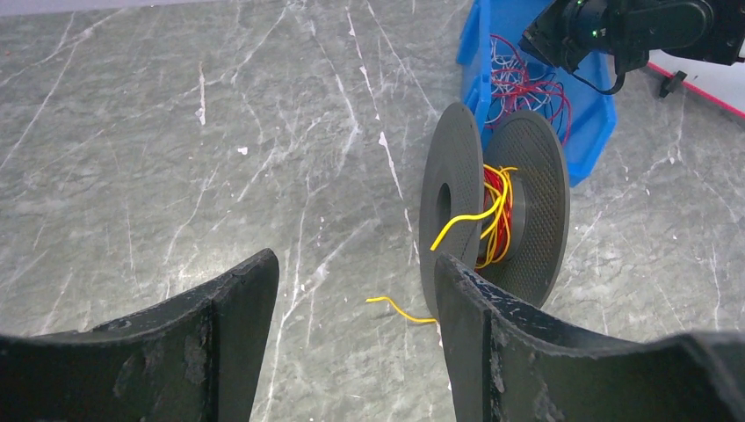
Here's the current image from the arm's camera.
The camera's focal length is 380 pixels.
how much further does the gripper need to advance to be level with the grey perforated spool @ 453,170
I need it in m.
~0.149 meters.
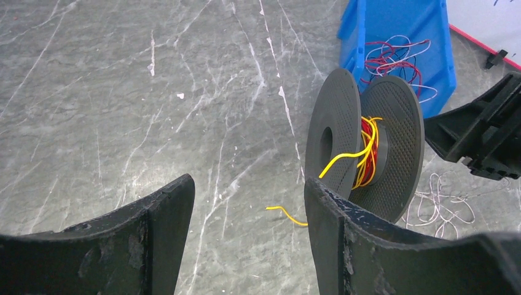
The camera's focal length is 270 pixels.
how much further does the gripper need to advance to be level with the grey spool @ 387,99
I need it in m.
~0.169 meters.
